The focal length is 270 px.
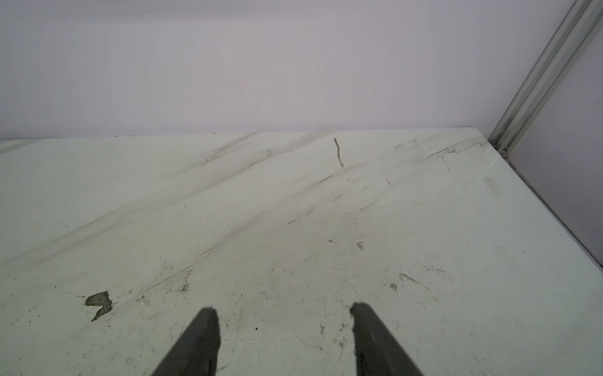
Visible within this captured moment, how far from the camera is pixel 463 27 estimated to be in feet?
1.284

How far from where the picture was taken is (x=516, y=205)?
0.408 meters

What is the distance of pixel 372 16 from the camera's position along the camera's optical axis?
36.6cm

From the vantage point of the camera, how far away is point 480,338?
29.6cm

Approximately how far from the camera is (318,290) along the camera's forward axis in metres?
0.310

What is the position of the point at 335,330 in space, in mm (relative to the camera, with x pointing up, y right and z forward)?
(-134, 33, 288)

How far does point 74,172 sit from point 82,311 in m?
0.222

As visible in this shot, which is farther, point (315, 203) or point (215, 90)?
point (215, 90)

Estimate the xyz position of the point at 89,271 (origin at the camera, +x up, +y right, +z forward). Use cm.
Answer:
(-9.0, -24.7, 30.0)

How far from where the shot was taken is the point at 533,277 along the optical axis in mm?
342

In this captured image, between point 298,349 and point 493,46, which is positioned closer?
point 298,349

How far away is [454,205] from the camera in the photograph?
0.402m

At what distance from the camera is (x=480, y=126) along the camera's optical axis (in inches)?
20.76

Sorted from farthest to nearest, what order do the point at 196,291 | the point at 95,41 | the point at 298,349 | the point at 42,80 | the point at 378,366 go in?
1. the point at 42,80
2. the point at 95,41
3. the point at 196,291
4. the point at 298,349
5. the point at 378,366

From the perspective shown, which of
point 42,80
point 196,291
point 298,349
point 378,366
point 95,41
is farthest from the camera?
point 42,80

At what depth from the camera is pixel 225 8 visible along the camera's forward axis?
0.335 meters

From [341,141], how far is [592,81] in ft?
1.147

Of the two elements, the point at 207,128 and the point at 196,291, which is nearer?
the point at 196,291

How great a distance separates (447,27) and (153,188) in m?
0.484

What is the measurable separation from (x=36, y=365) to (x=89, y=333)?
4.4 centimetres

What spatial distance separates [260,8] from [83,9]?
23.3 centimetres

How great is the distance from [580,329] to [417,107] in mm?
330

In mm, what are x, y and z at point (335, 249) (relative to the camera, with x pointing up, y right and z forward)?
(-70, 40, 344)
